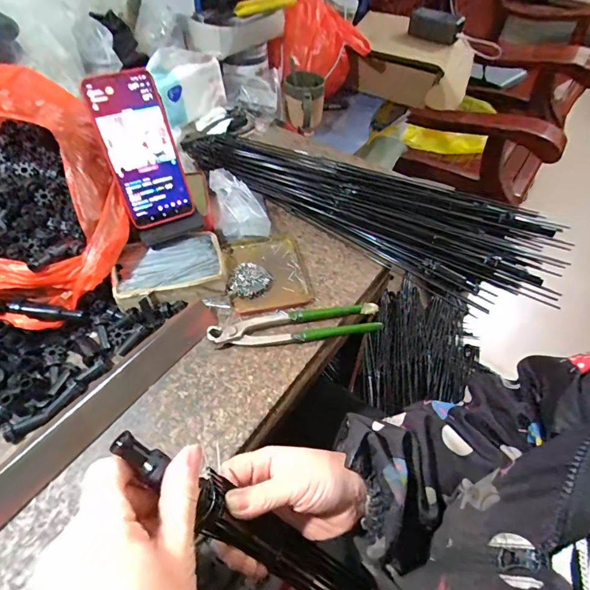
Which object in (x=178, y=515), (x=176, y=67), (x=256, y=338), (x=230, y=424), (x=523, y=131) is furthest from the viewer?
(x=523, y=131)

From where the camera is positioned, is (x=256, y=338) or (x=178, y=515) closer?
(x=178, y=515)

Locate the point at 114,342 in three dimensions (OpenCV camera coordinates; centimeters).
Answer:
(-20.0, 5.3, 43.3)

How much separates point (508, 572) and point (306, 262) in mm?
391

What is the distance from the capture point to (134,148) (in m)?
0.444

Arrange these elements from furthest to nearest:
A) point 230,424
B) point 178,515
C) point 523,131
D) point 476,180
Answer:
point 476,180, point 523,131, point 230,424, point 178,515

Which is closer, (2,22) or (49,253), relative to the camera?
(49,253)

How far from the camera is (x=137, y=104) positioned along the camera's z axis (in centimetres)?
43.8

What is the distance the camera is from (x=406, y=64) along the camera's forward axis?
866 mm

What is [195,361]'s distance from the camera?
1.406 feet

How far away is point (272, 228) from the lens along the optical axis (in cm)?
57.2

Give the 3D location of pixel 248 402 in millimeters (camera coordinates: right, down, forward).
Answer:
(-48, 110, 401)

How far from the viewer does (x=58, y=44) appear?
22.47 inches

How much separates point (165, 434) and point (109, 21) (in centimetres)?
73.5

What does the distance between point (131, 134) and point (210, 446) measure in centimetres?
34.6

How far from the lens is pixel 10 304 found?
15.88 inches

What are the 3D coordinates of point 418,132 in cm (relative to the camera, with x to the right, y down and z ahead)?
(48.7, -63.9, 153.0)

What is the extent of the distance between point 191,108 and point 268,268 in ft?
1.185

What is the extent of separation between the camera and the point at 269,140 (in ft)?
2.481

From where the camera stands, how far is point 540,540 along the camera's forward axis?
0.204m

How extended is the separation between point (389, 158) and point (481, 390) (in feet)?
2.933
